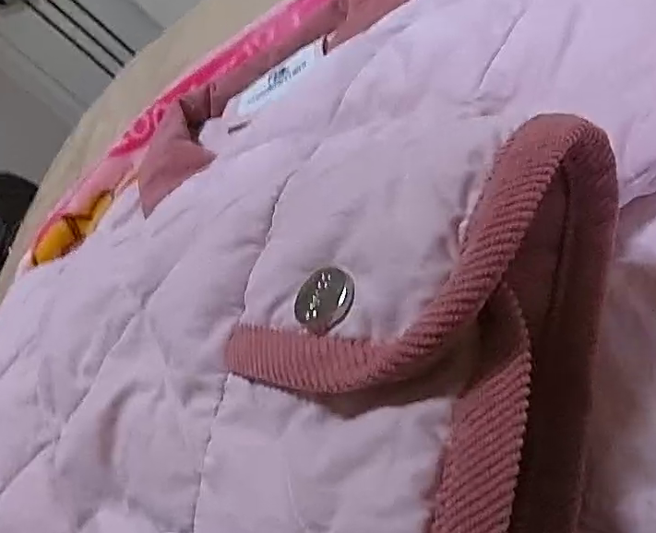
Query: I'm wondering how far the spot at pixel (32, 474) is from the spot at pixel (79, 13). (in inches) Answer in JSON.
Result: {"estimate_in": 124.6}
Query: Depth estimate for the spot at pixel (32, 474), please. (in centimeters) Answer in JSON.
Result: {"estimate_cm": 18.8}
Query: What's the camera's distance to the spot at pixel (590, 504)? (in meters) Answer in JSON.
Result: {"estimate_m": 0.104}
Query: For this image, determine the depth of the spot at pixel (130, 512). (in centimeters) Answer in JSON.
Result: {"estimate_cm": 14.8}
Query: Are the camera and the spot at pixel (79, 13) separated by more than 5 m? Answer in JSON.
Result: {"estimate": false}
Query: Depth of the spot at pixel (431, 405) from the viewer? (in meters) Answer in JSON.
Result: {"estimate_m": 0.092}
